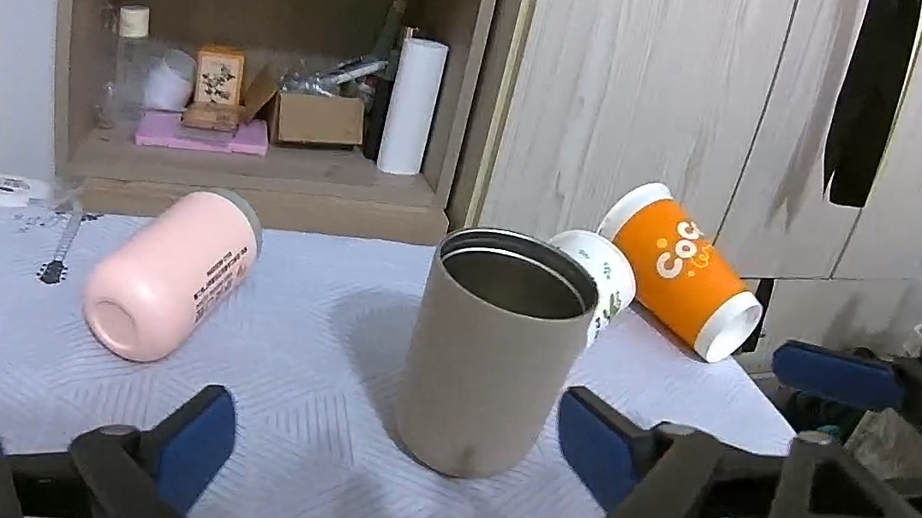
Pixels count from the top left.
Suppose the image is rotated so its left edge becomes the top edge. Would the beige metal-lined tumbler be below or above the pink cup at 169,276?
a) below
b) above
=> a
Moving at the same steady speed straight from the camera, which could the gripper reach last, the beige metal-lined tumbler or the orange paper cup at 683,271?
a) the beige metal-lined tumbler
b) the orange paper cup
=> b
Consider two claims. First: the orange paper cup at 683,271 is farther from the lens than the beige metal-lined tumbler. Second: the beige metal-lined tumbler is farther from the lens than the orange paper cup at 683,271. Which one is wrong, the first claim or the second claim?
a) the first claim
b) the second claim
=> b
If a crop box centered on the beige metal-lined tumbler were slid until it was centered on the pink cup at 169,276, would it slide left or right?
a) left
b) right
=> a
